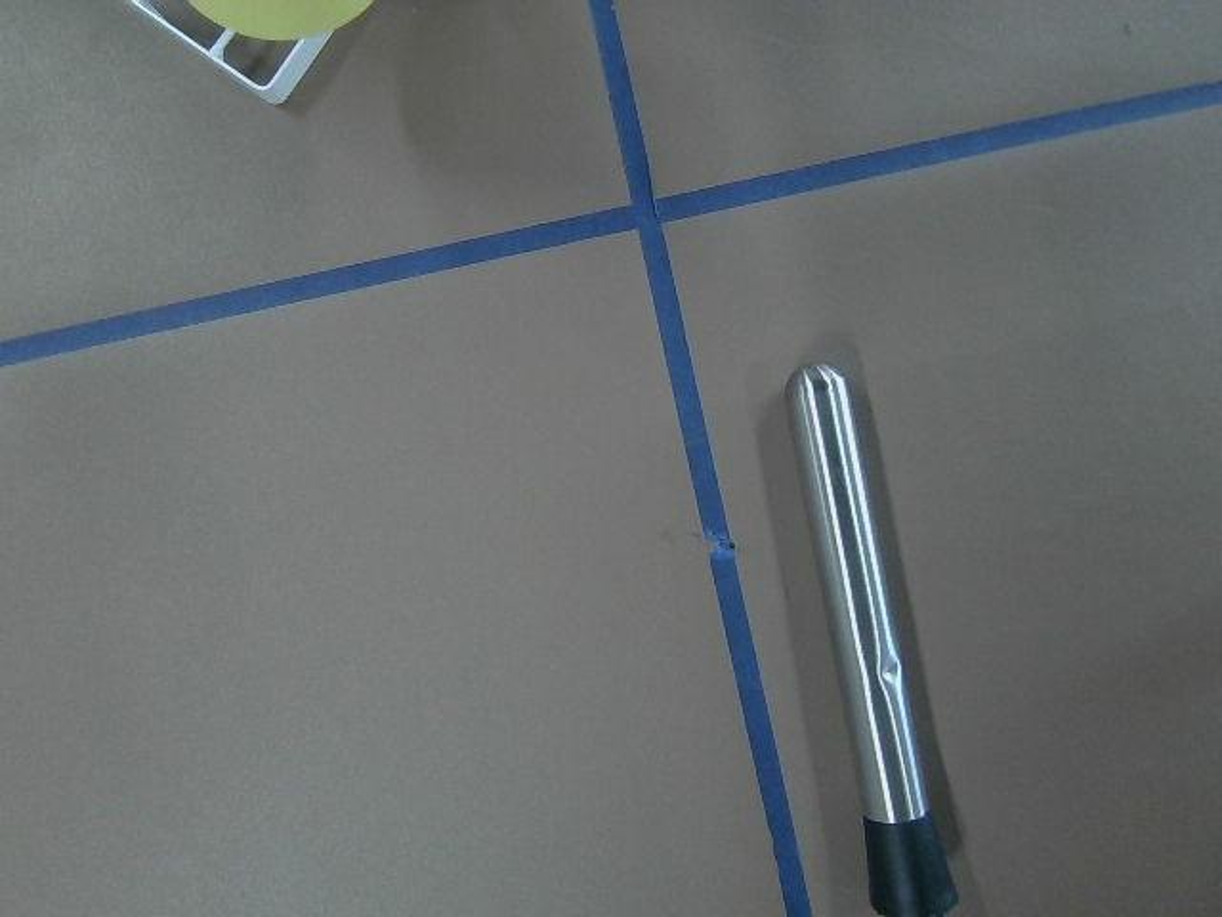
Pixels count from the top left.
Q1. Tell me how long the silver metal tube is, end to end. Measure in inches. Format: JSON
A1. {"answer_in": 6.9}

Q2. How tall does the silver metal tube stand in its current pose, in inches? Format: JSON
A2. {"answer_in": 0.8}

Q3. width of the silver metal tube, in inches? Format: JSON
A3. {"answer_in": 0.9}

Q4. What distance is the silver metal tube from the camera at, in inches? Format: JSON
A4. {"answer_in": 13.5}

